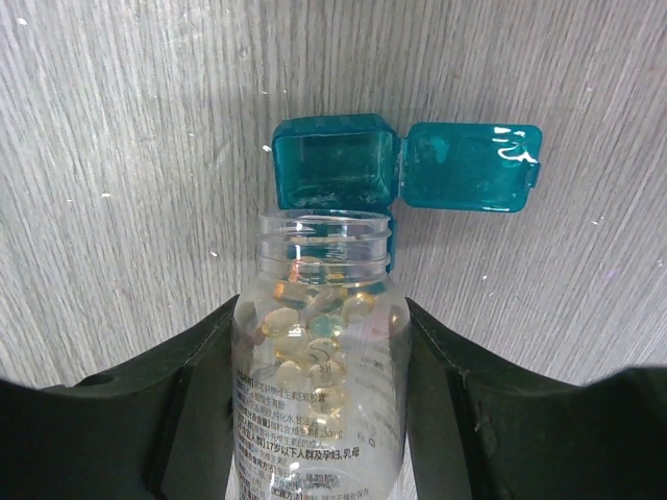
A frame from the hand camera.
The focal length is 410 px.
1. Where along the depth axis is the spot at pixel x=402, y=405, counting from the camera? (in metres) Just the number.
0.109
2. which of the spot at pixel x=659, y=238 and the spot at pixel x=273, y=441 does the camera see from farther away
spot at pixel x=659, y=238
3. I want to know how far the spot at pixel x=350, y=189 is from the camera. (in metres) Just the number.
0.132
